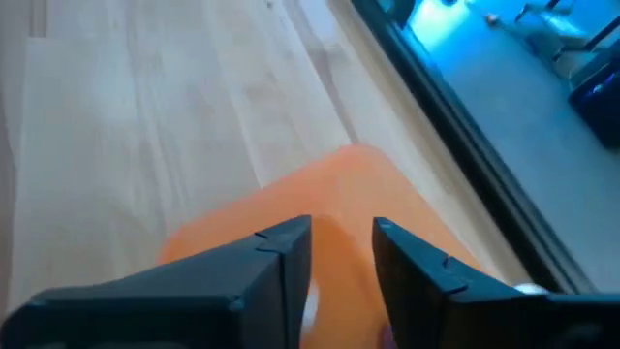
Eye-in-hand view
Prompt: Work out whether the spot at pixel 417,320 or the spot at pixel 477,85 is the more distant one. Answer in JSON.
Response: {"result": "spot at pixel 477,85"}

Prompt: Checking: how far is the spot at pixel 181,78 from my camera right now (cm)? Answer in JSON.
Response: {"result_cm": 24.5}

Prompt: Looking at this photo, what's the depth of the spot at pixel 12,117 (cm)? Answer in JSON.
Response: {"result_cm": 19.2}

